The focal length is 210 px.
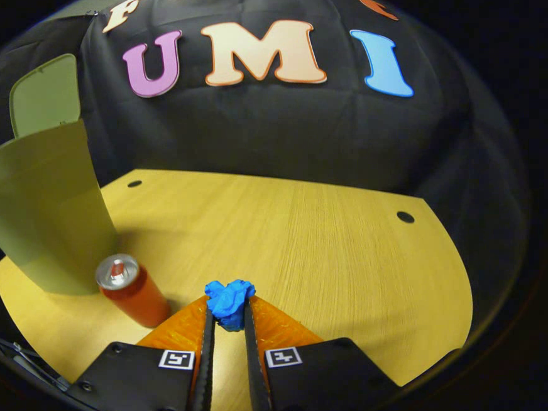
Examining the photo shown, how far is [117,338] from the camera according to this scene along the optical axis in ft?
0.471

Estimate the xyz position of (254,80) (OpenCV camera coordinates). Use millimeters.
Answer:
(-26, -401, 488)

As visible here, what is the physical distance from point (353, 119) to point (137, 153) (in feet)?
2.550

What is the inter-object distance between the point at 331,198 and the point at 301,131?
22.4 centimetres

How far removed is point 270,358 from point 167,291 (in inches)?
9.16

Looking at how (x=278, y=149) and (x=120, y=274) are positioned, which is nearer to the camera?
(x=120, y=274)

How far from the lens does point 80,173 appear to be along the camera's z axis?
0.185 meters

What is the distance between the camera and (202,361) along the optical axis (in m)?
0.057

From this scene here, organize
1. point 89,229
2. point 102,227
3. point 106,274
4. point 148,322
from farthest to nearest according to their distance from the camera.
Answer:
point 102,227, point 89,229, point 148,322, point 106,274

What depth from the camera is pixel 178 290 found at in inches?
9.30

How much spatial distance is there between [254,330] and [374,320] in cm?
21.6

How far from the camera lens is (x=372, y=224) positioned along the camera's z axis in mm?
416

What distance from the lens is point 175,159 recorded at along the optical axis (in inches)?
26.32

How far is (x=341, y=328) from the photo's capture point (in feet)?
0.665

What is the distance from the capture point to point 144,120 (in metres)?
0.591

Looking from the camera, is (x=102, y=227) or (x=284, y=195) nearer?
(x=102, y=227)

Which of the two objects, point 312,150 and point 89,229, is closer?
point 89,229

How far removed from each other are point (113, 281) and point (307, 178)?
582 mm

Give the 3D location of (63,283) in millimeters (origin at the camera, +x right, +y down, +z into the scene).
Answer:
(-295, 123, 156)

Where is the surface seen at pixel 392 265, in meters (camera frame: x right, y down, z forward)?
(0.215, 0.107, 0.305)

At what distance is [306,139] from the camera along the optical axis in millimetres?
563

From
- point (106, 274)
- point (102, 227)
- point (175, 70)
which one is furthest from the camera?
point (175, 70)

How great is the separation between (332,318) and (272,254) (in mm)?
148
